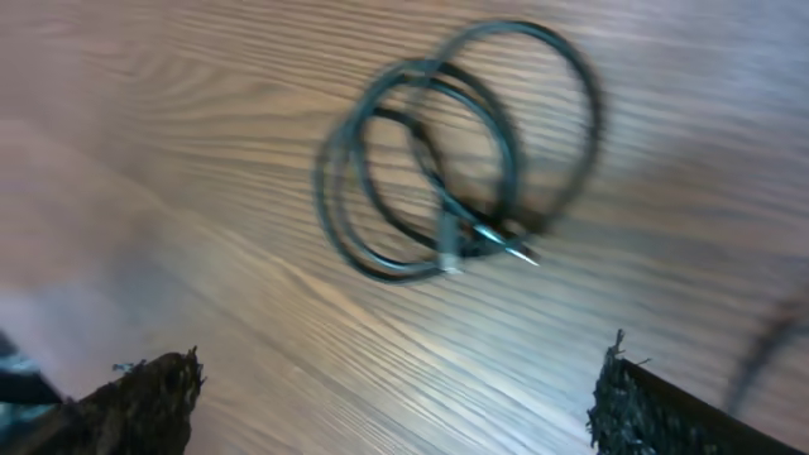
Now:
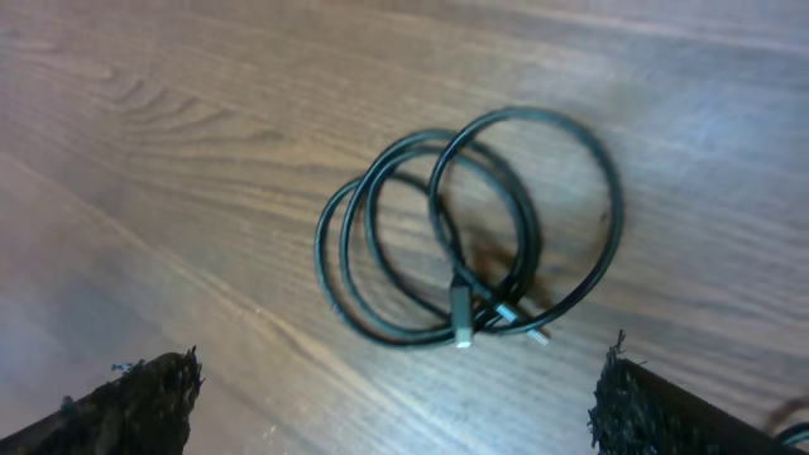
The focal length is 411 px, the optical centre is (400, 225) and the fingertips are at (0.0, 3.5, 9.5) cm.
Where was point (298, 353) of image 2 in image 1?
[311, 296]
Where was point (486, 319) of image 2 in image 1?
[472, 244]
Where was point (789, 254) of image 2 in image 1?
[788, 146]
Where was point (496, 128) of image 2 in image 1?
[471, 48]
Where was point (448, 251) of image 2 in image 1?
[430, 180]
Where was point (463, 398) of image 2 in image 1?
[460, 325]
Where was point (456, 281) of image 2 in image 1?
[444, 210]
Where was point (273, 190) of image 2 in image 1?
[272, 141]
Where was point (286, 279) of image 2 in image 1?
[293, 227]
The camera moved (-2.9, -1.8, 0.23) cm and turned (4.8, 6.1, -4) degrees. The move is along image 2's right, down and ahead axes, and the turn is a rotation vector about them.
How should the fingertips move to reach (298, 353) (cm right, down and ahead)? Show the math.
Match in image 1: (311, 296)
Lens distortion: small
Corrected for the turn = (311, 296) rotated by (-4.8, -6.1, 4) degrees = (256, 326)
Shift in x = 256 - 298 = -42 px
Pixels from centre = 256 - 400 = -144 px
Depth = (focal length * move right - pixels from centre * move ahead) / shift = (411 * (-2.9) - (-144) * 0.23) / (-42) = (-1191.9 - (-33.12)) / (-42) = -1158.78 / (-42) = 27.6 cm
Right of the camera = (x - centre x) * depth / focal length = (298 - 400) * 27.6 / 411 = -6.8 cm
Down from the camera = (y - centre y) * depth / focal length = (353 - 225) * 27.6 / 411 = 8.6 cm
From the fingertips = (right, down, depth) - fingertips = (-6.8, 8.6, 27.6) - (0.0, 3.5, 9.5) = (-6.8, 5.1, 18.1) cm
Between the fingers? no
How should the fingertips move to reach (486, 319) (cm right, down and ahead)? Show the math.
Match in image 1: (472, 244)
Lens distortion: small
Corrected for the turn = (472, 244) rotated by (-4.8, -6.1, 4) degrees = (425, 282)
Shift in x = 425 - 486 = -61 px
Pixels from centre = 425 - 400 = 25 px
Depth = (focal length * move right - pixels from centre * move ahead) / shift = (411 * (-2.9) - 25 * 0.23) / (-61) = (-1191.9 - 5.75) / (-61) = -1197.65 / (-61) = 19.6 cm
Right of the camera = (x - centre x) * depth / focal length = (486 - 400) * 19.6 / 411 = 4.1 cm
Down from the camera = (y - centre y) * depth / focal length = (319 - 225) * 19.6 / 411 = 4.5 cm
From the fingertips = (right, down, depth) - fingertips = (4.1, 4.5, 19.6) - (0.0, 3.5, 9.5) = (4.1, 1.0, 10.1) cm
Between the fingers? no
